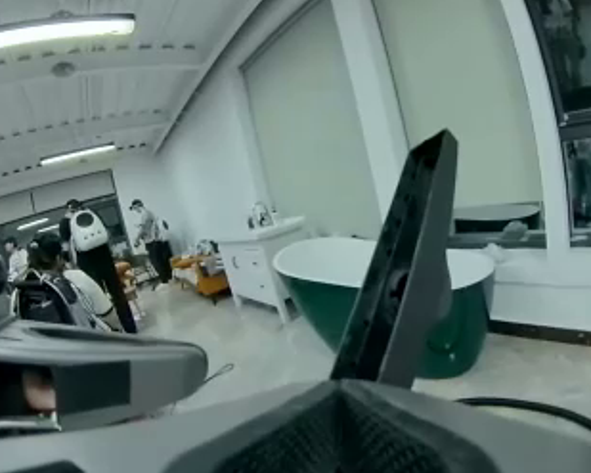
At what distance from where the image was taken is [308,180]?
8.171ft

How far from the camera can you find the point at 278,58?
7.917 feet

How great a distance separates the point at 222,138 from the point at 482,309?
314.7 cm

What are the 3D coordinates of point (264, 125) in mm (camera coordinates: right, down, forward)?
(-325, -1112, 2826)

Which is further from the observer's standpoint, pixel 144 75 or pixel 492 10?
pixel 144 75

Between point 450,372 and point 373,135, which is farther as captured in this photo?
point 373,135

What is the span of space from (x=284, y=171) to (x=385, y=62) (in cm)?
140.7

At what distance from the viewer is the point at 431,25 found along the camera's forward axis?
4.338ft

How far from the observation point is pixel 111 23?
65.65 inches

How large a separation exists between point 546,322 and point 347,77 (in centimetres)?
197.4

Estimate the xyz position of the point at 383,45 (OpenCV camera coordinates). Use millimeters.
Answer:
(534, -1247, 1608)

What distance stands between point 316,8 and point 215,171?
2.311 meters

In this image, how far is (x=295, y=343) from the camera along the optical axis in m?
1.963

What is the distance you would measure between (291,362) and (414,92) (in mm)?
1837

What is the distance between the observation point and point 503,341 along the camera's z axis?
49.29 inches

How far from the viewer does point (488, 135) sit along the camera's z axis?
1272 mm

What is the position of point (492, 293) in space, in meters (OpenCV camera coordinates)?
(0.879, 0.264, 1.104)

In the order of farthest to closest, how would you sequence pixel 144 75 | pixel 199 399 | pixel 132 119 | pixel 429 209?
pixel 132 119
pixel 144 75
pixel 199 399
pixel 429 209

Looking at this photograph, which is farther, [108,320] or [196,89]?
[196,89]

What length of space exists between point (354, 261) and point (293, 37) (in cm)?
193.5

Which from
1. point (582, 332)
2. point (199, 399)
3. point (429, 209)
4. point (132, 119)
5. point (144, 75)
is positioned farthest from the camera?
point (132, 119)

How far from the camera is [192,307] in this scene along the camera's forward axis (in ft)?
11.149

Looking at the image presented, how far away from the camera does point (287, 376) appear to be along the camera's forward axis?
160.6 cm
